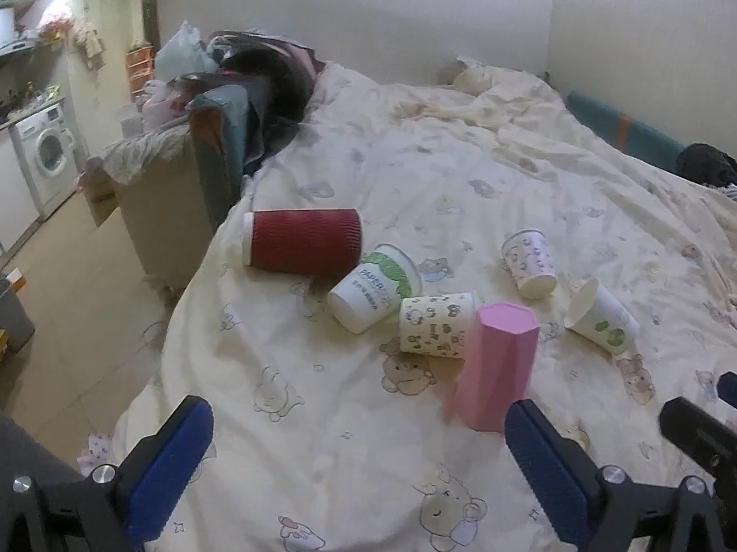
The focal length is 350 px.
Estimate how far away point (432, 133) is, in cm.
91.4
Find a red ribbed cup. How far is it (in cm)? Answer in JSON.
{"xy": [303, 248], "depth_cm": 35.9}
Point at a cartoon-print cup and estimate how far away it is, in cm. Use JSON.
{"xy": [437, 324], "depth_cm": 30.3}
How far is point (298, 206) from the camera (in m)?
0.482
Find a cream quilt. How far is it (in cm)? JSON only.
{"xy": [356, 503], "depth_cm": 20.2}
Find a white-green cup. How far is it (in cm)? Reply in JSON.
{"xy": [376, 296], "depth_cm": 33.4}
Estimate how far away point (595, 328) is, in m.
0.323
